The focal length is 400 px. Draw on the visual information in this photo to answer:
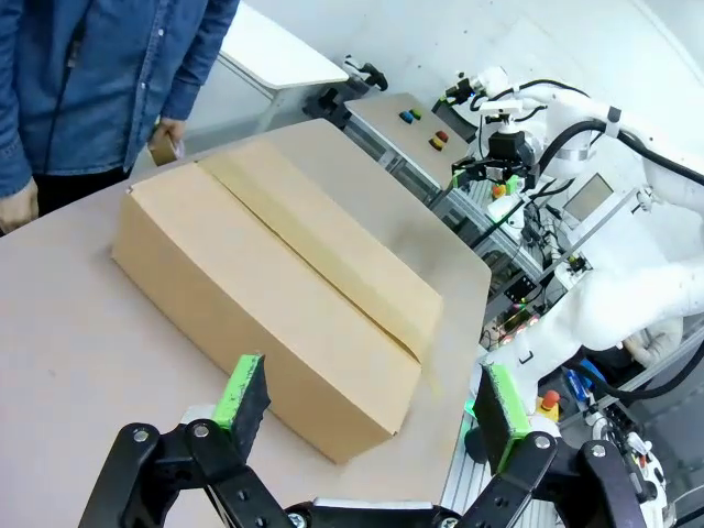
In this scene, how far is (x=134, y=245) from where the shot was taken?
397 millimetres

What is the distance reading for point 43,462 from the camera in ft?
0.77

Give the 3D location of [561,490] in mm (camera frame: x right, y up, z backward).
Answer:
(55, -56, -88)

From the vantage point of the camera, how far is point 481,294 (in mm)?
893

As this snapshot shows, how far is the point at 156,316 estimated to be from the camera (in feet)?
1.37

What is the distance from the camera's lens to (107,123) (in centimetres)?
48.0

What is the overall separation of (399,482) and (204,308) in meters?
0.30

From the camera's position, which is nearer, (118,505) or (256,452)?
(118,505)

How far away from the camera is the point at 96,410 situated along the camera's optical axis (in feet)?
0.99

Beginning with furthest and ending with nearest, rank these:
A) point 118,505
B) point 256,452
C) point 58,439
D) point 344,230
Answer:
point 344,230, point 256,452, point 58,439, point 118,505

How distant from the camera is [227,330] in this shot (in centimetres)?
38.5

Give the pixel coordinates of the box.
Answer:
[275, 286]

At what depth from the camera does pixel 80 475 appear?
9.89 inches

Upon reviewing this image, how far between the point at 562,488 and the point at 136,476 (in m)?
0.11

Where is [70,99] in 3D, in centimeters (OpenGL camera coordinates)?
(-39.7, 25.4, -40.1)

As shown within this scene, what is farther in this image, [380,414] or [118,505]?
[380,414]

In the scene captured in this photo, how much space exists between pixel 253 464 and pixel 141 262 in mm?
253

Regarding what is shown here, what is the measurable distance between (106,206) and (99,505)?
0.54 meters
